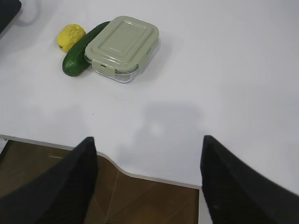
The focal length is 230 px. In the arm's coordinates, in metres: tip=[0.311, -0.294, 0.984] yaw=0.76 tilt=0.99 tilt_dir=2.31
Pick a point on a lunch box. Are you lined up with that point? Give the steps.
Lunch box: at (122, 46)
Going straight down, the gripper lands at: (139, 211)
Offset right in the picture ≈ -0.034 m
Offset up in the picture ≈ 0.264 m
Picture right, in the arm's axes = (cos(yaw), sin(yaw)) = (cos(0.76), sin(0.76)) = (0.725, 0.689)
Picture up, in the arm's axes = (-sin(yaw), cos(yaw)) = (-0.689, 0.725)
Move = offset right · picture right + offset up · picture up = -0.034 · (0.725, 0.689) + 0.264 · (-0.689, 0.725) = (-0.207, 0.168) m
Goal = tip + move = (0.311, -0.294) + (-0.207, 0.168) = (0.104, -0.126) m
Length of the move = √((-0.207)² + 0.168²) = 0.267 m
Lined up (within 0.02 m)? 0.267 ≥ 0.02, so no
